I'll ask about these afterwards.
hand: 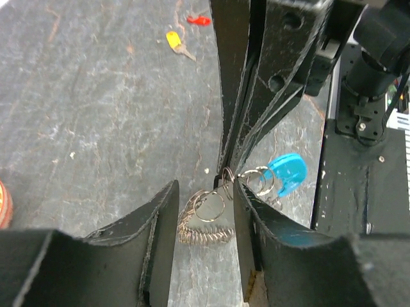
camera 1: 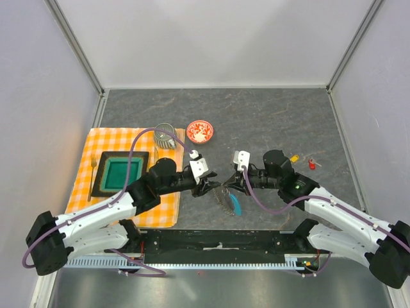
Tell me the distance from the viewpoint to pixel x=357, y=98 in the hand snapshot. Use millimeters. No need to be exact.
Approximately 393 mm
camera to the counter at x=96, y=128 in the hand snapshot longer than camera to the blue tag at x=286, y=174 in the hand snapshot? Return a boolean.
True
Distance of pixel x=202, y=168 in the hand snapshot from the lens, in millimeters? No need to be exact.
Approximately 358 mm
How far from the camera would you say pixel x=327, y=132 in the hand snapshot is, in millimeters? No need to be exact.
Approximately 379 mm
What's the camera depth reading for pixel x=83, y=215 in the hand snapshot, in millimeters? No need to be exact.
Approximately 332 mm
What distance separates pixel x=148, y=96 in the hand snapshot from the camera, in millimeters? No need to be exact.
Approximately 420 mm
